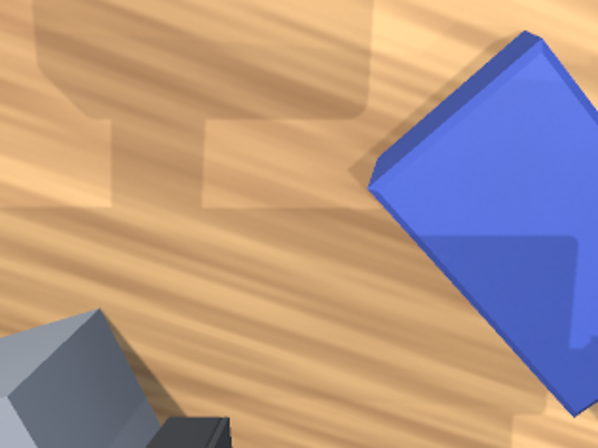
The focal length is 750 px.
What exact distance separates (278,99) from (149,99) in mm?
25

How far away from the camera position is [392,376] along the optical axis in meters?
0.17

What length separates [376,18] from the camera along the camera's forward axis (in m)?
0.14

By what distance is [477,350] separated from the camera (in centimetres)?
15.9

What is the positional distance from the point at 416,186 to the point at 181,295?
66 mm

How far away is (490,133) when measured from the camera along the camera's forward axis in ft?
0.39

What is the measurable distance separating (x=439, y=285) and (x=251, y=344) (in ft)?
0.14

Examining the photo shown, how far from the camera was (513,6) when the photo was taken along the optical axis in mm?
139

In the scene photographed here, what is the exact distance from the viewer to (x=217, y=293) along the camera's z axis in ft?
0.54

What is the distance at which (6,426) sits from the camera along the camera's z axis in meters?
0.14

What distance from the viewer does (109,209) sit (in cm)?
16.4

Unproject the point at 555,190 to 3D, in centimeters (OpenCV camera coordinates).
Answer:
(4.2, -0.6, 11.9)

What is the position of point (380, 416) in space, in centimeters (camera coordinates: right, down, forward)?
(1.8, 4.4, 16.8)
